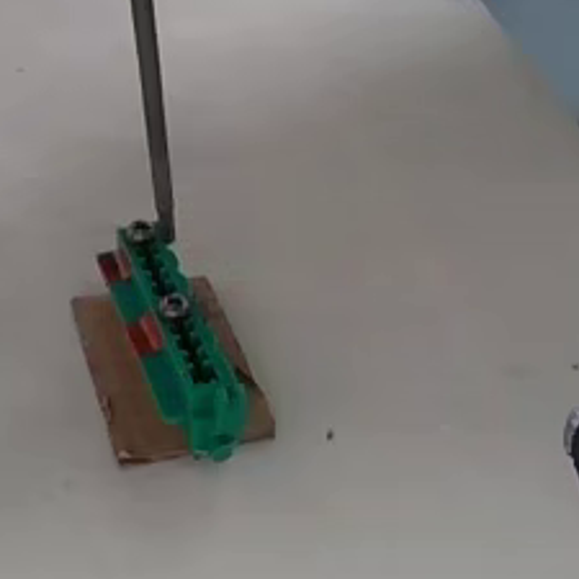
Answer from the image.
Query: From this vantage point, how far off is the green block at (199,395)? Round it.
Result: The green block at (199,395) sits about 0.16m away.
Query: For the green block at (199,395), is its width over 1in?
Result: No
